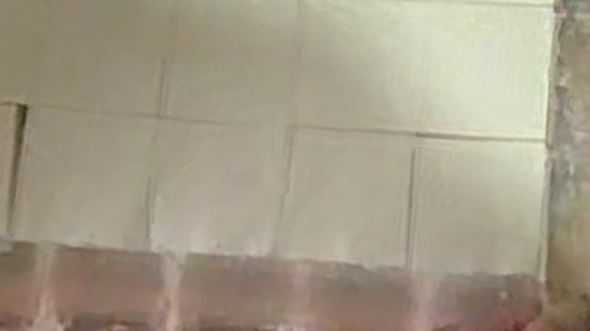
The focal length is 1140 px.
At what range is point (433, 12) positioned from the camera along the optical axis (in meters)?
0.594

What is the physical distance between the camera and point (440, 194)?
584 mm

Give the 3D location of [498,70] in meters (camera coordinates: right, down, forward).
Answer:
(0.105, -0.049, 0.582)

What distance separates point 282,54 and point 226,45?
1.22 inches

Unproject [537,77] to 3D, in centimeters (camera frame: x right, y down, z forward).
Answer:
(12.4, -4.5, 57.7)

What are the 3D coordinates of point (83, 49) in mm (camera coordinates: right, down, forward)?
(-112, -62, 629)

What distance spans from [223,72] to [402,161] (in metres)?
0.106

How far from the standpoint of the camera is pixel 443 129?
586 mm

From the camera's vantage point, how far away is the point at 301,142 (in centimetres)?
59.5

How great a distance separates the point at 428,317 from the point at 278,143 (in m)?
0.123

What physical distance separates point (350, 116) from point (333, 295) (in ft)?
0.324

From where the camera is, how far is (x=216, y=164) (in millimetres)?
603

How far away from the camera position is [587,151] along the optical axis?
567mm

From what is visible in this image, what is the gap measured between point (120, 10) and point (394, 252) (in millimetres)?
197

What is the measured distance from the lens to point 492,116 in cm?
58.1

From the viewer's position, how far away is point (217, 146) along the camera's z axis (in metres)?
0.605

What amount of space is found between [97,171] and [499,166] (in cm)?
21.1

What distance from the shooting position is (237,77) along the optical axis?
0.607m
